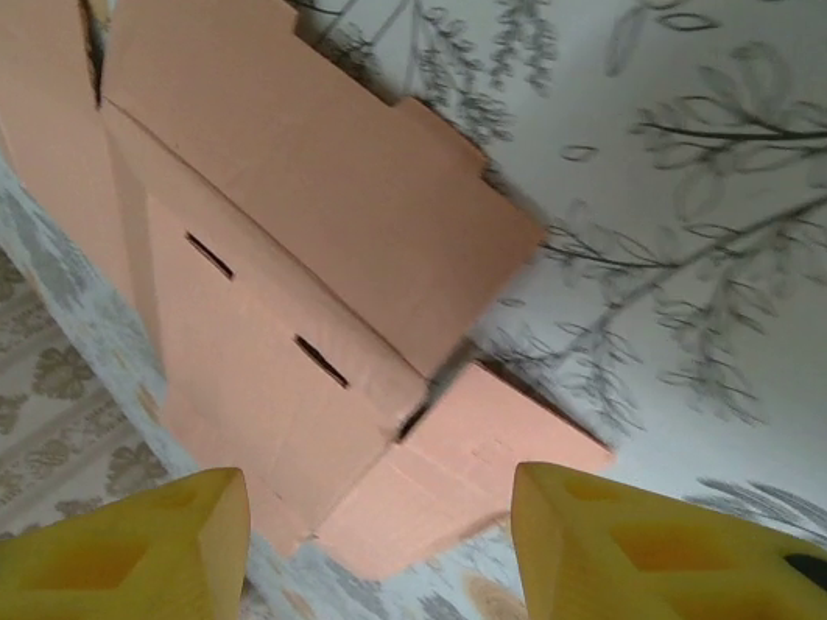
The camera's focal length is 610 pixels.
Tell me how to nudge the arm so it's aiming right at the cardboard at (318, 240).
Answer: The alignment correction needed for the cardboard at (318, 240) in the gripper's own frame is 1.3 cm left and 1.9 cm up.
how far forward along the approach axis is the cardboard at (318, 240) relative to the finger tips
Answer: For the fingertips to be even with the cardboard at (318, 240), the arm must advance 5.6 cm.
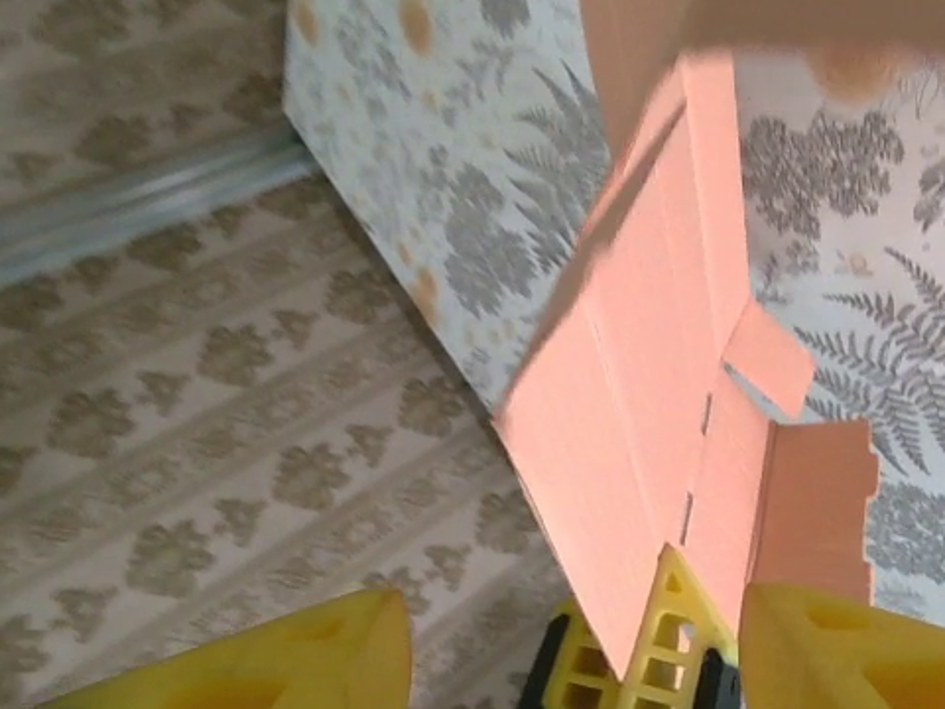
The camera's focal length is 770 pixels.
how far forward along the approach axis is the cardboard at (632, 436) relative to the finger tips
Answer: For the fingertips to be even with the cardboard at (632, 436), the arm must advance 9.8 cm.
